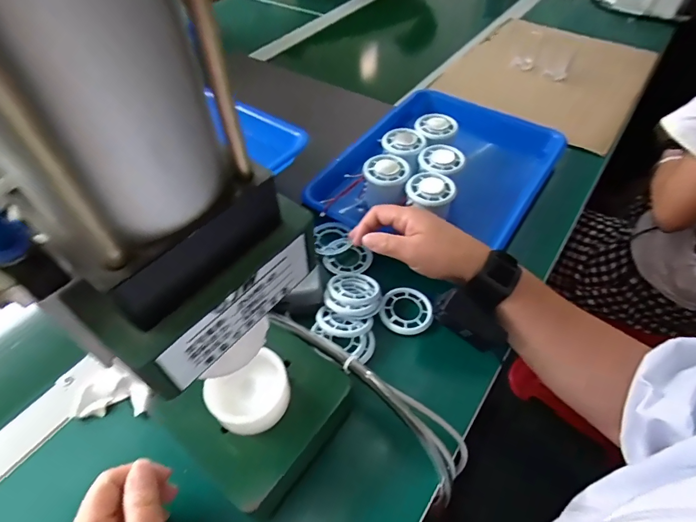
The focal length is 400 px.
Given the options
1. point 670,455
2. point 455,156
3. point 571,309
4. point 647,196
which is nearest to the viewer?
point 670,455

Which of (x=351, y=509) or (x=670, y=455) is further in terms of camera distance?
(x=351, y=509)

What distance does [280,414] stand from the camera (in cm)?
31.2

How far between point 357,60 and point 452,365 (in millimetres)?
2148

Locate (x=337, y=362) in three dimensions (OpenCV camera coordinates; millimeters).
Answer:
(-10, 90, 356)

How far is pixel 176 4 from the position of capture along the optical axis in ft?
0.36

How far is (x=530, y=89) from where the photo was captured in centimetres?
92.9

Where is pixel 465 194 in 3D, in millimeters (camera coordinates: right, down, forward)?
(217, -123, 747)

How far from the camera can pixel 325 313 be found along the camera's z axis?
42.4 centimetres

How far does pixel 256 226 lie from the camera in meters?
0.17

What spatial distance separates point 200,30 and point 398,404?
30.6cm

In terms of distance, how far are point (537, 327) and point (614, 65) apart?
2.622 ft

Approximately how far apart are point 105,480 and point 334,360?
0.18 metres

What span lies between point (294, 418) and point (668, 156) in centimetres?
78.7

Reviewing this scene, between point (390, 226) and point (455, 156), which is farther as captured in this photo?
point (455, 156)

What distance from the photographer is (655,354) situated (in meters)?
0.34

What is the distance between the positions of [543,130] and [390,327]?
43.4 centimetres

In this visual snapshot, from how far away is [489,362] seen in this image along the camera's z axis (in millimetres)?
418

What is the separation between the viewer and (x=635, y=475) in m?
0.31

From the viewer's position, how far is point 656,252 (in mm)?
715

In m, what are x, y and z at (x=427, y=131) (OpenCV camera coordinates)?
(0.110, -0.180, 0.561)

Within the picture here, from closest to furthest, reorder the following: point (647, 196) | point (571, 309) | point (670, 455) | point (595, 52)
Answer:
point (670, 455), point (571, 309), point (595, 52), point (647, 196)

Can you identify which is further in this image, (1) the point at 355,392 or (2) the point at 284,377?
(1) the point at 355,392
